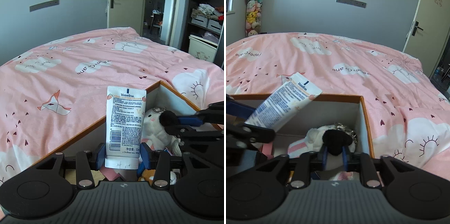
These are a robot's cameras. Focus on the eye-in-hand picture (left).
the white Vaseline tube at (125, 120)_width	4.3 cm
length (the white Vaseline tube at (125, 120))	10.6 cm
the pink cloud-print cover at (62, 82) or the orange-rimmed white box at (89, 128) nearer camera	the orange-rimmed white box
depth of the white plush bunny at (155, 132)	21.5 cm
